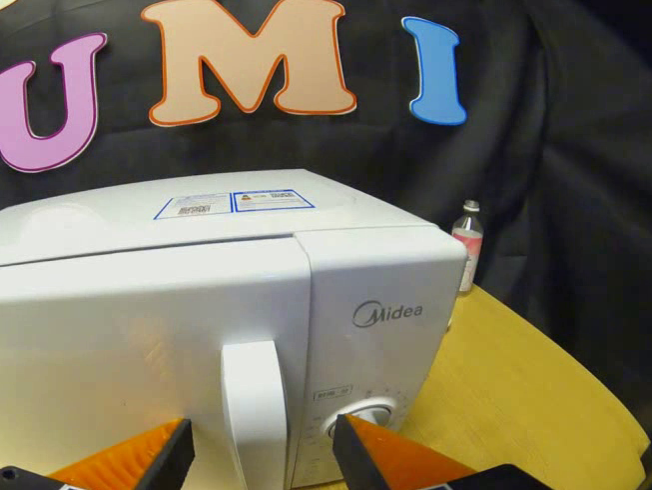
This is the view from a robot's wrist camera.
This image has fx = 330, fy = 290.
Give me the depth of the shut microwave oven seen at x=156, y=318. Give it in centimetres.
~9.2 cm.
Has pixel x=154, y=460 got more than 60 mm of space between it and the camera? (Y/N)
Y.
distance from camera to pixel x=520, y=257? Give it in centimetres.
~77.1 cm.
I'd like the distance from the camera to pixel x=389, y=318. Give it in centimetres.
~12.2 cm.
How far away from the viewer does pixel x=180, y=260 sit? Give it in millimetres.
~98 mm.
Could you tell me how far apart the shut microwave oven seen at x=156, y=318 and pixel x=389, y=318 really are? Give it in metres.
~0.087 m.
